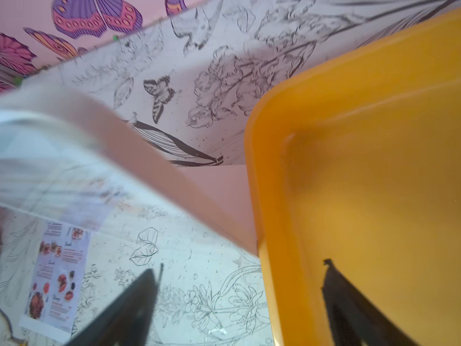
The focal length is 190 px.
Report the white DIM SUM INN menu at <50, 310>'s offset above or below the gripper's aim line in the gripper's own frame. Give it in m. 0.247 m down
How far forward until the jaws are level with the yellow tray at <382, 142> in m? 0.126 m
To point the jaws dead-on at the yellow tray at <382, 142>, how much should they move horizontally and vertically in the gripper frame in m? 0.145 m right / 0.023 m up
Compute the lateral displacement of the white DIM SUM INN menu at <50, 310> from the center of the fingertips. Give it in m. 0.309 m left
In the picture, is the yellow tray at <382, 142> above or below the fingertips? above
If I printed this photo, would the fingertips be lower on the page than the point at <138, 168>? yes
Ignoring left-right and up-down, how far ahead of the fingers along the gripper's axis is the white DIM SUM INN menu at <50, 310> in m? 0.123 m
